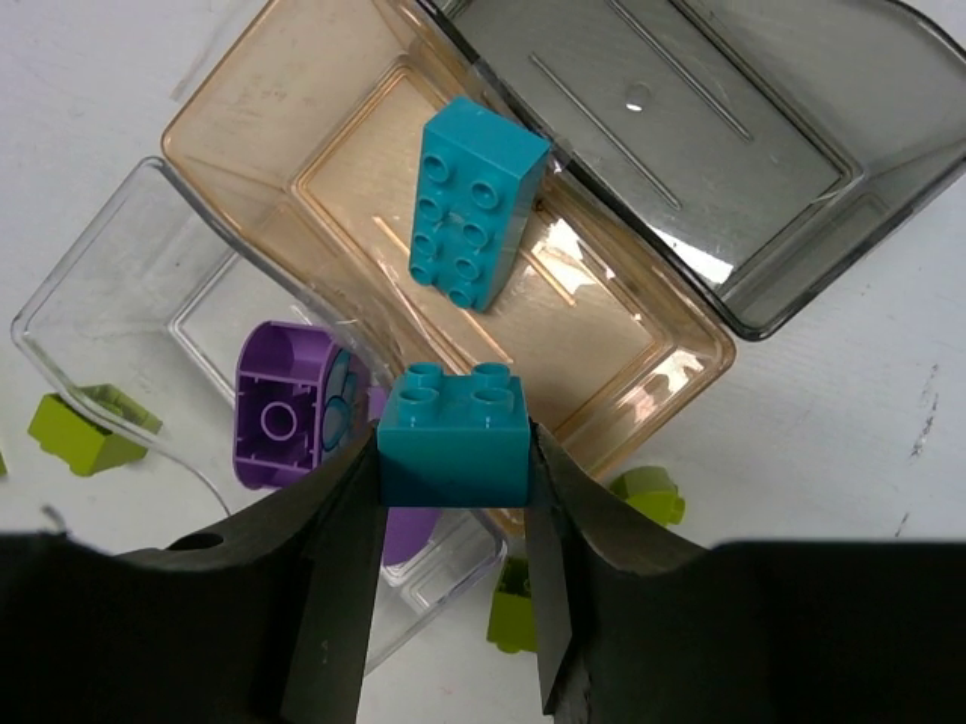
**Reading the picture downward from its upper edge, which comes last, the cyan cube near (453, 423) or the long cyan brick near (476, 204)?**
The cyan cube

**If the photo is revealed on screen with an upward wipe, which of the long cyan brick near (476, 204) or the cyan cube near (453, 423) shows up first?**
The cyan cube

